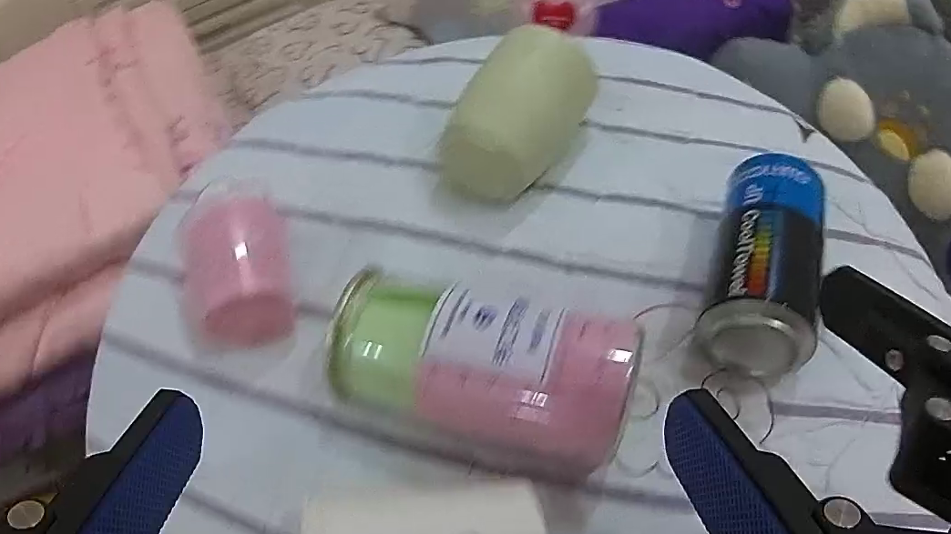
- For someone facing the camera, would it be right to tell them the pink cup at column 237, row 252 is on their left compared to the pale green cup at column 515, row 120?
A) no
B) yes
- A
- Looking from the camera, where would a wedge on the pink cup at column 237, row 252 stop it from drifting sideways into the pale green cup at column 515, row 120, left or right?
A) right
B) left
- A
